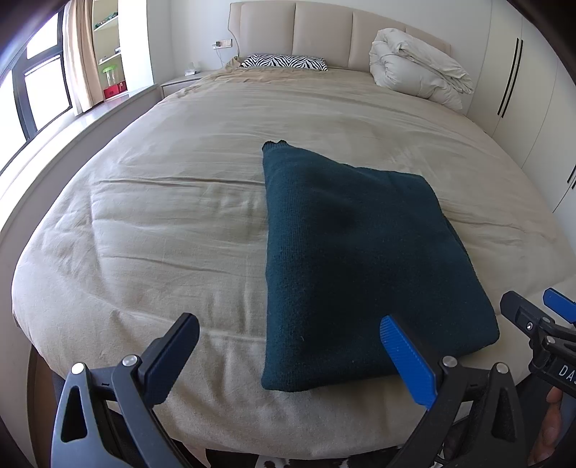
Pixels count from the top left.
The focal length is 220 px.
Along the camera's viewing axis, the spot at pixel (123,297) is 17.4 centimetres out.
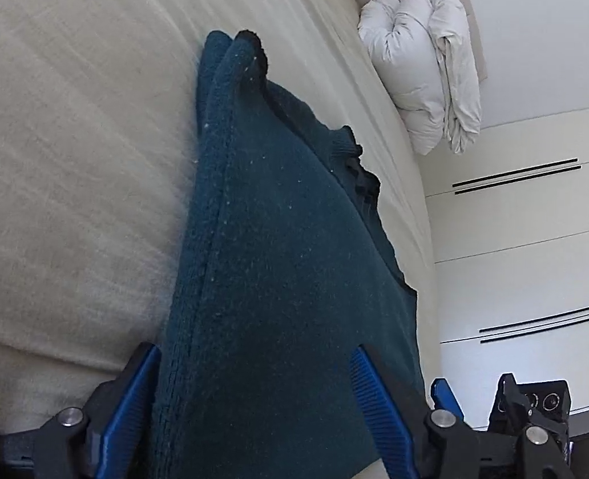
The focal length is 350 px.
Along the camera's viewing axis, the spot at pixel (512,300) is 162.8 centimetres out.
